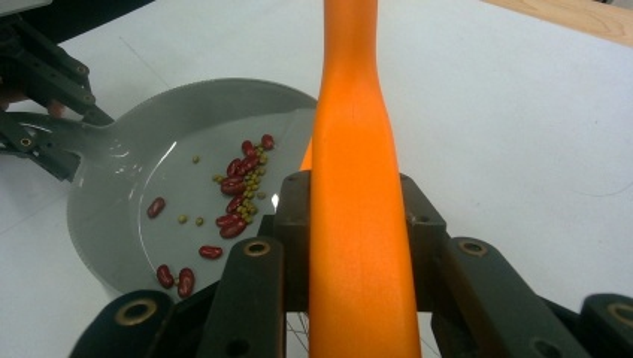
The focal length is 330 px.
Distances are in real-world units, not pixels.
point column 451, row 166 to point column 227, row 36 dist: 272 millimeters
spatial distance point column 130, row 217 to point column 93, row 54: 245 millimeters
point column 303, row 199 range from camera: 88 millimeters
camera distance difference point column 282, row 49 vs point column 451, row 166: 104 millimeters
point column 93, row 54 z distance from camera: 362 millimeters
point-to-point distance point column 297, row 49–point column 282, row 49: 16 millimeters
